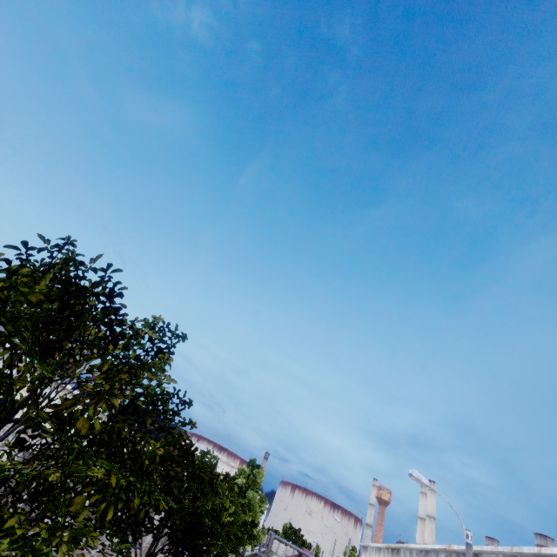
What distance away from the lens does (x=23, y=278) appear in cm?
425

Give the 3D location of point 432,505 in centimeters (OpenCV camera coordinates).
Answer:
(4184, 6141, 7544)

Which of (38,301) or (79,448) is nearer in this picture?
(79,448)

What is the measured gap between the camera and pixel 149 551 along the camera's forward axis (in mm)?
11766

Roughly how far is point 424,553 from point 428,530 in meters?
67.9

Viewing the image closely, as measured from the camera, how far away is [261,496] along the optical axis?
123ft

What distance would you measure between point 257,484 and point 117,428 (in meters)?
27.7

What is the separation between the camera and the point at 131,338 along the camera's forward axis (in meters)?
6.31

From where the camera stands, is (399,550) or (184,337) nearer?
(184,337)

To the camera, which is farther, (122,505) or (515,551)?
(515,551)

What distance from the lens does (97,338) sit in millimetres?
4805

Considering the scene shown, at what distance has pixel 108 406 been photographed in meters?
4.53

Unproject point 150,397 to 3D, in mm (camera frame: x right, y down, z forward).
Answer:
(-2294, 2123, 4977)

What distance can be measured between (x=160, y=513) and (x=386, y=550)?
43995 millimetres

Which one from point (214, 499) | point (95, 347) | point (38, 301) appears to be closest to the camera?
point (95, 347)

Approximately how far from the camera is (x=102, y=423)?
467 centimetres

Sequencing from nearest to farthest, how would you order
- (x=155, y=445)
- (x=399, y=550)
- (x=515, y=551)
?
(x=155, y=445) → (x=515, y=551) → (x=399, y=550)

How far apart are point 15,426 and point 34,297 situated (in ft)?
6.09

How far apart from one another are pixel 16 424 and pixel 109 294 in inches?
85.5

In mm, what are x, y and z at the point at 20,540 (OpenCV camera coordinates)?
(-4003, 4071, 4320)

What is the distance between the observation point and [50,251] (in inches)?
206

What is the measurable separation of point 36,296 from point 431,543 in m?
103

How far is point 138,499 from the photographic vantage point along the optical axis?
4168 millimetres
